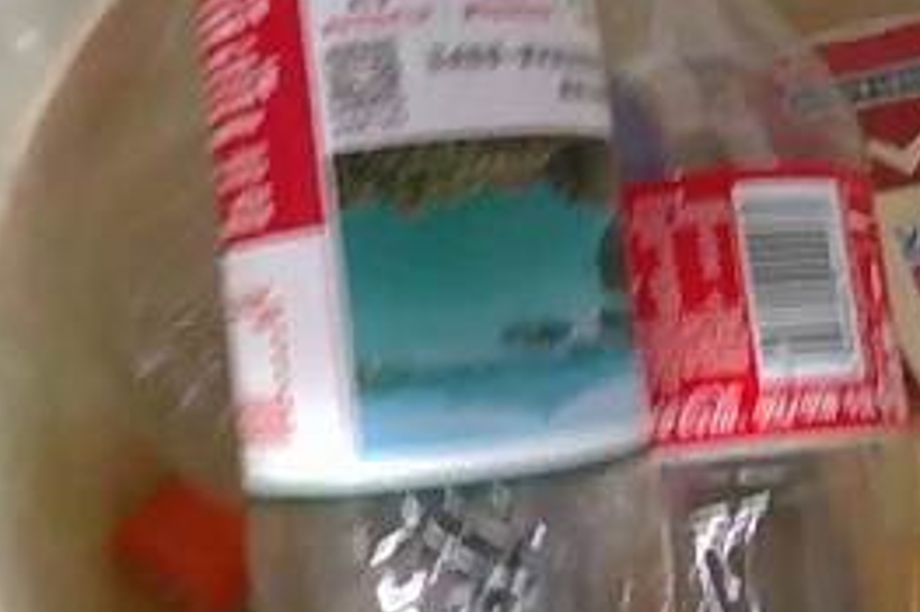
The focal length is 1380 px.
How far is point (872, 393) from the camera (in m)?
0.228
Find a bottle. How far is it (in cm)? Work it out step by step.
Position in the image: (439, 389)
Endpoints: (227, 347), (621, 309)
Span in the image = √((621 − 227)² + (347 − 309)²) = 396 px
Physical span ≈ 5.7 cm
Distance = focal length × physical span ÷ span in the image = 1380 × 5.7 ÷ 396 = 19.9 cm
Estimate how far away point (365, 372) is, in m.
0.186
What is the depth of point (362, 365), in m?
0.186
